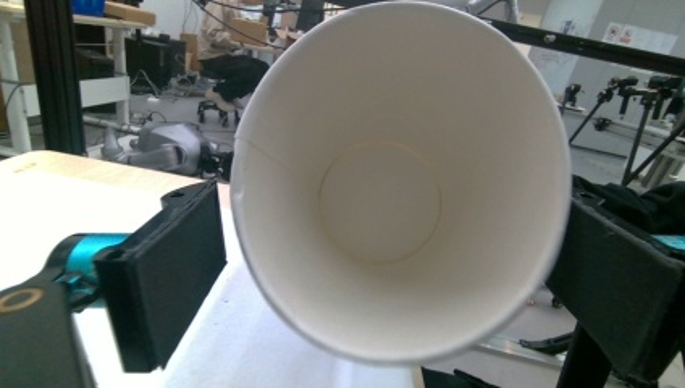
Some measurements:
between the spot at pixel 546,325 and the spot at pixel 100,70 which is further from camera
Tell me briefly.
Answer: The spot at pixel 100,70 is farther.
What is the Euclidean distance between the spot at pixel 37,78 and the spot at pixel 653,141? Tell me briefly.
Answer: That's roughly 2.4 m.
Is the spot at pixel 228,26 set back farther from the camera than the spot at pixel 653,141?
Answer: Yes.
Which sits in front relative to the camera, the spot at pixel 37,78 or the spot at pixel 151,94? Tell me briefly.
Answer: I'd say the spot at pixel 37,78.
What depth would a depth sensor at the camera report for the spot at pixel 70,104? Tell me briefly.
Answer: It's roughly 1.1 m from the lens.
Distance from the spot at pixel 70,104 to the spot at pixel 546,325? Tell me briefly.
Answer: approx 2.0 m
